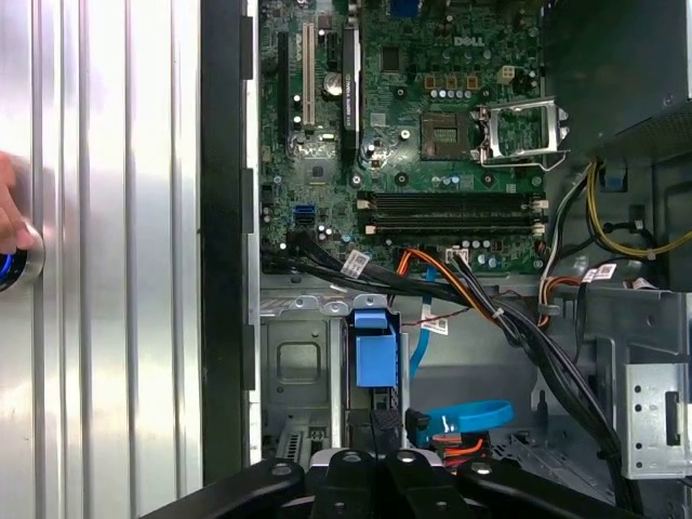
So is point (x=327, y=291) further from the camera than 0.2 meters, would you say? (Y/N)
Y.
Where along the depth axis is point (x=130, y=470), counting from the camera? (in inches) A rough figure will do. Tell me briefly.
The depth of point (x=130, y=470) is 15 inches.
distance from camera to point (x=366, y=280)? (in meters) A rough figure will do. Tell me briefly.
The estimated depth of point (x=366, y=280) from the camera is 0.30 meters.
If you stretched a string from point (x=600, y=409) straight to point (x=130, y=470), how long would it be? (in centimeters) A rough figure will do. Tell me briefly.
Straight-line distance, point (x=600, y=409) to point (x=130, y=470): 38 centimeters.
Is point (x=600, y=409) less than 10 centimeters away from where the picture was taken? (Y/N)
N.
